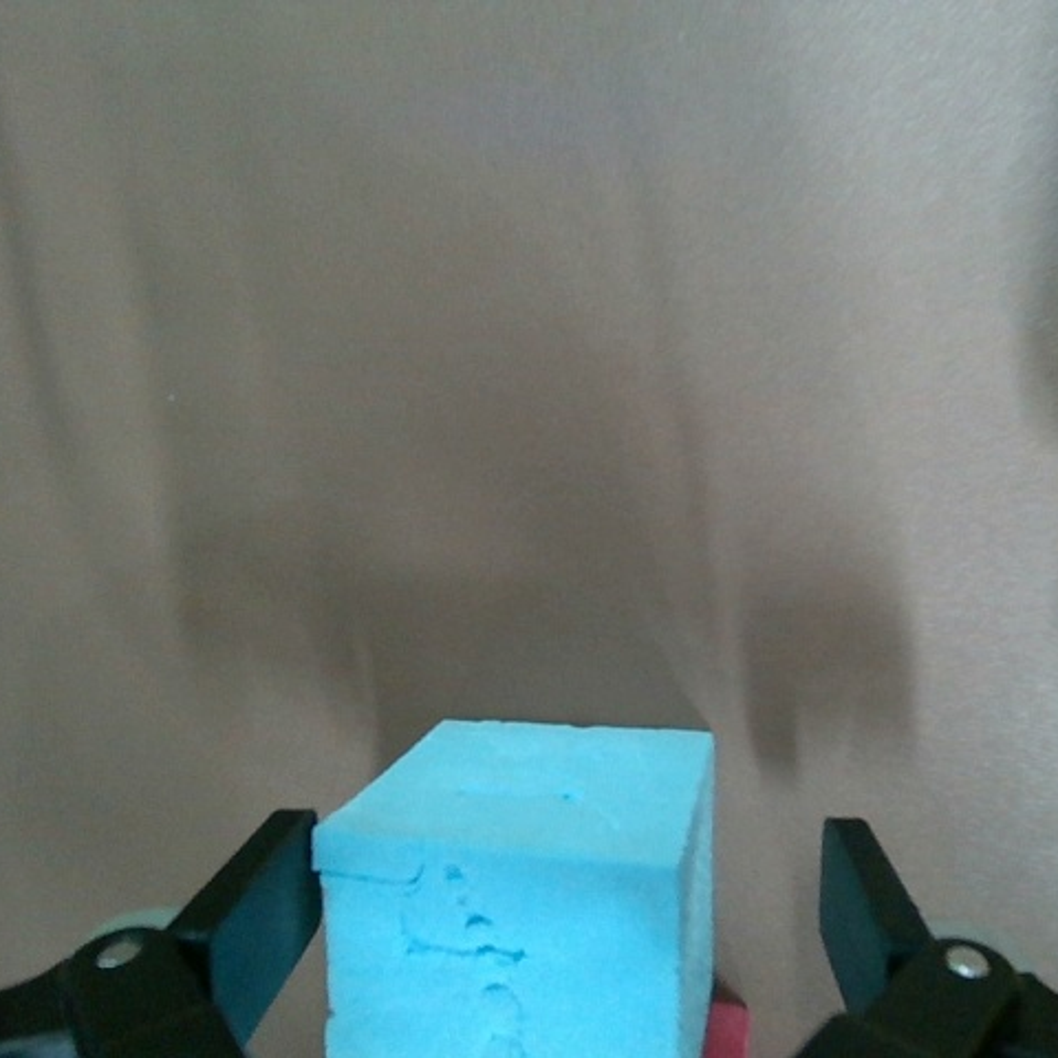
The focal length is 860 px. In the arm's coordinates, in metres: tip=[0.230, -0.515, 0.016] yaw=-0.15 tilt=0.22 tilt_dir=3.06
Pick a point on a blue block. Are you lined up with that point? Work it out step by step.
Blue block: pixel (519, 876)
Going straight down, the gripper lands at: (572, 861)
Gap right in the image ≈ 0.002 m
Gap up in the image ≈ 0.014 m
Image right, in the arm's axes = (cos(yaw), sin(yaw)) = (cos(-0.15), sin(-0.15)) = (0.989, -0.149)
Image up, in the arm's axes = (-sin(yaw), cos(yaw)) = (0.149, 0.989)
Move = gap right × image right + gap up × image up = 0.002 × (0.989, -0.149) + 0.014 × (0.149, 0.989) = (0.004, 0.014) m
New position = tip + move = (0.230, -0.515) + (0.004, 0.014) = (0.234, -0.501) m
Length of the move = √(0.004² + 0.014²) = 0.015 m
Lined up (within 0.02 m)? 0.015 < 0.02, so yes
